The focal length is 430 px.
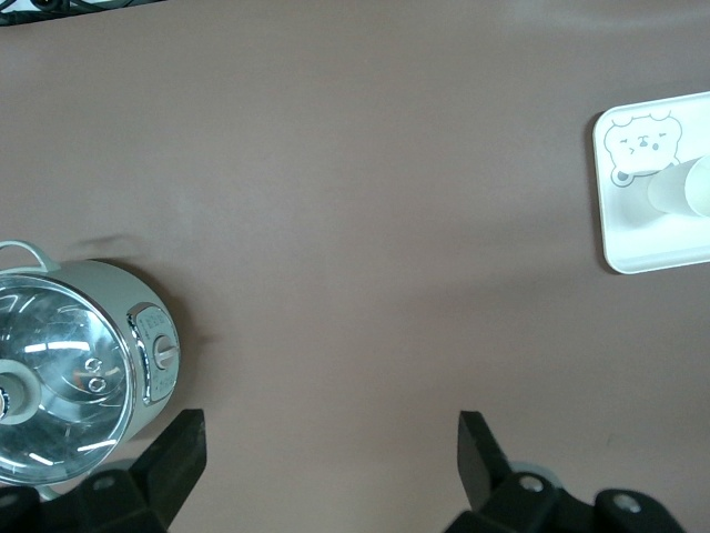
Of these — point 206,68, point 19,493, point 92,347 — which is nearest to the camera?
point 19,493

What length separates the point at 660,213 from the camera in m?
0.58

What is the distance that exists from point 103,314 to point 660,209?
69.5 cm

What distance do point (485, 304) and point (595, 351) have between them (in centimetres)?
17.0

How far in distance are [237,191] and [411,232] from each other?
24.0 centimetres

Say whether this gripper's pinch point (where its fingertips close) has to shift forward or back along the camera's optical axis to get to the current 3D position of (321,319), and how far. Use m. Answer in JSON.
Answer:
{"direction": "forward", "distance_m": 0.434}

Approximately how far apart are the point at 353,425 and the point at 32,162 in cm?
57.1

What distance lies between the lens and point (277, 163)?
576mm

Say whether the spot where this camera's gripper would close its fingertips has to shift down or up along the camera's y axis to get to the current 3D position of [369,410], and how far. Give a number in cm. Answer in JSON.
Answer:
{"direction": "down", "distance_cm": 13.5}

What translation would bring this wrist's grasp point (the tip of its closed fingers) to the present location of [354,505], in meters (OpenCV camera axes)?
(0.004, 0.282, 0.463)

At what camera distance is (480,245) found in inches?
23.03

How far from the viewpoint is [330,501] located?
0.63 meters

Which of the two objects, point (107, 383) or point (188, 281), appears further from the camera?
point (188, 281)

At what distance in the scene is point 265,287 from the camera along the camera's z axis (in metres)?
0.59

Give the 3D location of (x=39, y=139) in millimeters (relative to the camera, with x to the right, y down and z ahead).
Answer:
(-430, -178, 575)

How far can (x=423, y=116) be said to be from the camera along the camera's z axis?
567 mm

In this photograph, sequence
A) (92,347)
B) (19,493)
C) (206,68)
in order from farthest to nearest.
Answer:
1. (206,68)
2. (92,347)
3. (19,493)

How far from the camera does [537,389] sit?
60.5cm

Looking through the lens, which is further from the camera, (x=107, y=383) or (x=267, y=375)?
(x=267, y=375)

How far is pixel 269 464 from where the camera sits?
24.48 inches

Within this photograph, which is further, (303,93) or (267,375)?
(267,375)

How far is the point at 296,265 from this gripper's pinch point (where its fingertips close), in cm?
43.8

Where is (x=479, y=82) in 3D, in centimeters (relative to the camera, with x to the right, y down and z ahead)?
(15.9, -24.8, 56.2)

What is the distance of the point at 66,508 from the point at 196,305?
0.52m

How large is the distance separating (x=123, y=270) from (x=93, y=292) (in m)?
0.09

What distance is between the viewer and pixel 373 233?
0.58m

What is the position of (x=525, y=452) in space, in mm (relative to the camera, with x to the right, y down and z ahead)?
(240, 261, 616)
